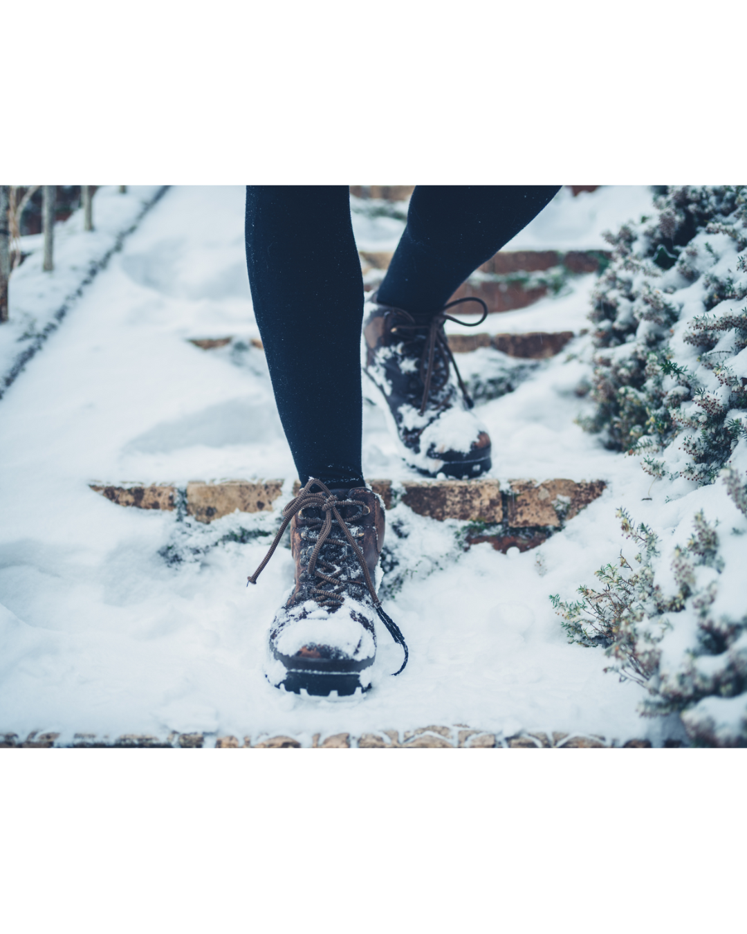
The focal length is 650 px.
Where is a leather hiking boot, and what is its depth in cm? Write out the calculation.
Pixel: (328, 593)
Edges: (321, 694), (338, 490)
Size in pixels = √((338 − 321)² + (694 − 490)²) = 205 px
True size ≈ 20.9 cm
Distance from the camera = focal length × true size ÷ size in pixels = 650 × 20.9 ÷ 205 = 66.3 cm
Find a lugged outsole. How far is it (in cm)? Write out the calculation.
Pixel: (322, 683)
Edges: (280, 682), (367, 685)
Size in pixels = √((367 − 280)² + (685 − 682)²) = 87 px
True size ≈ 8.1 cm
Distance from the camera = focal length × true size ÷ size in pixels = 650 × 8.1 ÷ 87 = 60.5 cm
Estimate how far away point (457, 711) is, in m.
0.58
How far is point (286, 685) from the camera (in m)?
0.61
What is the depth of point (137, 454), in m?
0.91
